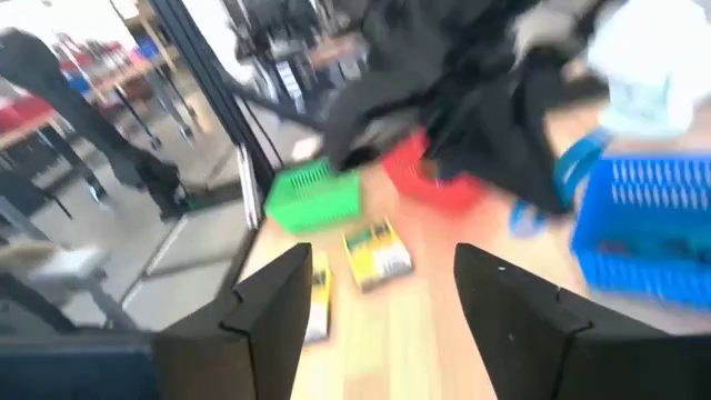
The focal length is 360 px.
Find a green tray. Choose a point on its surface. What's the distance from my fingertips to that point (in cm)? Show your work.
Where the fingertips would meet: pixel (389, 259), depth: about 10.9 cm
Green tray: pixel (314, 198), depth: about 54.3 cm
Ahead = object depth - fingertip depth = 54.3 - 10.9 = 43.4 cm
Right of the fingertips: about -7.0 cm
Down from the fingertips: about -1.8 cm
Distance = sqrt(ahead^2 + right^2 + down^2) = sqrt(43.4^2 + (-7.0)^2 + (-1.8)^2) = 44.0 cm
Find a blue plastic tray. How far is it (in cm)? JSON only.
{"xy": [642, 229], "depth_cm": 35.8}
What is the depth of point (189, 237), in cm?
261.2
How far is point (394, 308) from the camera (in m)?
0.40
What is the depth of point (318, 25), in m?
2.39
